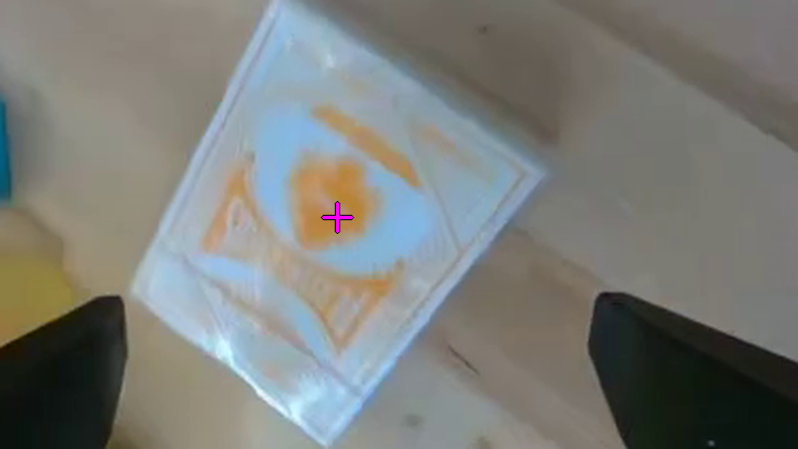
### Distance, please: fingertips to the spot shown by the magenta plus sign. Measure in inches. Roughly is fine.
Close to 2 inches.

